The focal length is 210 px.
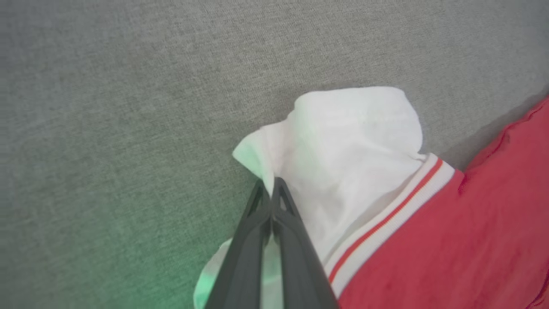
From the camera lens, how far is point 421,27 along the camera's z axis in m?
0.173

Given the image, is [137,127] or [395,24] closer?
[137,127]

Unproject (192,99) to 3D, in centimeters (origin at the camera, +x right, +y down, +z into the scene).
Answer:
(-4.5, -2.7, 11.6)

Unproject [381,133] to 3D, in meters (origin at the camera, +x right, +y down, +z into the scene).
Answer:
(0.068, -0.009, 0.129)

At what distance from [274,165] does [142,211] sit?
7.0 cm

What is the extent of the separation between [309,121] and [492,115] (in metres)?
0.190

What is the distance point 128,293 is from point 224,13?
0.163 meters

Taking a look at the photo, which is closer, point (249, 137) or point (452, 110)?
point (249, 137)

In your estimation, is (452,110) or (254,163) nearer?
(254,163)

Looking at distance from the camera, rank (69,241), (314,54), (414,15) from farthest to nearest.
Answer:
(414,15), (314,54), (69,241)

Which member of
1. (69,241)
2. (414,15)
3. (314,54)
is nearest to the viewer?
(69,241)

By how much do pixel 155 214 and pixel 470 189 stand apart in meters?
0.209

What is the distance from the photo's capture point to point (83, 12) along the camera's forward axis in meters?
0.111

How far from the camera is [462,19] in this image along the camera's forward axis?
194mm

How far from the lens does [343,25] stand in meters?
0.151

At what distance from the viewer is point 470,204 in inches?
5.75

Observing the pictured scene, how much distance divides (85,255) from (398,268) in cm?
16.9

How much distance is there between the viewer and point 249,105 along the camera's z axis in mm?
123

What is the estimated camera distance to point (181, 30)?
122mm

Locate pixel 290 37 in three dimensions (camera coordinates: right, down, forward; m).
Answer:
(0.012, -0.074, 0.138)

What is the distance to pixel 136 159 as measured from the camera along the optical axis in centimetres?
10.6

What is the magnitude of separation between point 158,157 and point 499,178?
242 millimetres

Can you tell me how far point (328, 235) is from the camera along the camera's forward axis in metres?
0.112
